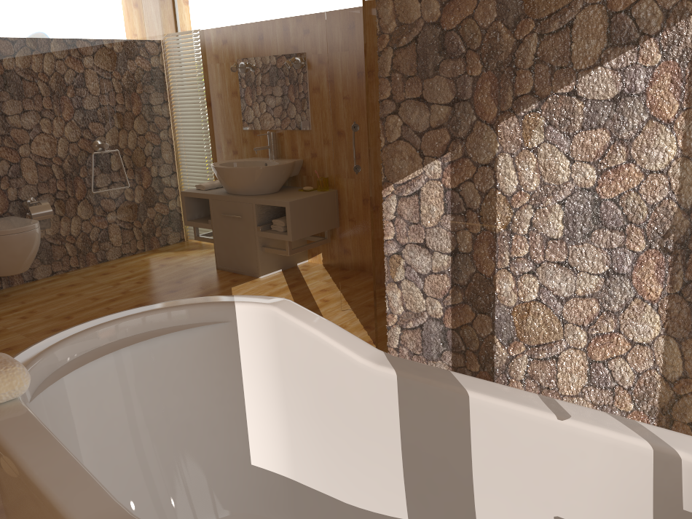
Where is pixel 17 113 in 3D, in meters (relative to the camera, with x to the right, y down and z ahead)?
(-2.30, -1.02, 4.50)

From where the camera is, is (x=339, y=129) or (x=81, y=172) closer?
(x=339, y=129)

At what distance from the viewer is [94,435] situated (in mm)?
1695

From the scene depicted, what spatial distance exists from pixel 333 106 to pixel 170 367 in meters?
1.98

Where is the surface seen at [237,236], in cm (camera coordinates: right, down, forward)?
(-78, -16, 459)

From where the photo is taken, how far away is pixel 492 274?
2531 mm

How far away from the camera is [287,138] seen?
187 inches

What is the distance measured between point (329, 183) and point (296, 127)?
0.48m

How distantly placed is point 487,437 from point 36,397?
3.43 feet

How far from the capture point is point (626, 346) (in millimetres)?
2269

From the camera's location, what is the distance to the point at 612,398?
2.34 metres

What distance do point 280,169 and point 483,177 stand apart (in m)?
2.24

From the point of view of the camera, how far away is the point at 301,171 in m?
4.73

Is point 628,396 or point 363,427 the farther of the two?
point 628,396

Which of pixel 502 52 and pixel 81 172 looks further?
pixel 81 172

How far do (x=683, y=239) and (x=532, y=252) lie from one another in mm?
507

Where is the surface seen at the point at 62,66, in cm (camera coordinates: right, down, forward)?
(-207, -141, 470)

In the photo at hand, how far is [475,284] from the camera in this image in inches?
102

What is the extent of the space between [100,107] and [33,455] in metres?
4.29

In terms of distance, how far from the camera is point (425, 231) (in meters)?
2.68

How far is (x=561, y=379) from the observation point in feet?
8.05

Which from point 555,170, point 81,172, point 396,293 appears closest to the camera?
point 555,170

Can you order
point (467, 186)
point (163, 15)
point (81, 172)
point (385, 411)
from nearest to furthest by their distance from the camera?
point (385, 411) → point (467, 186) → point (81, 172) → point (163, 15)
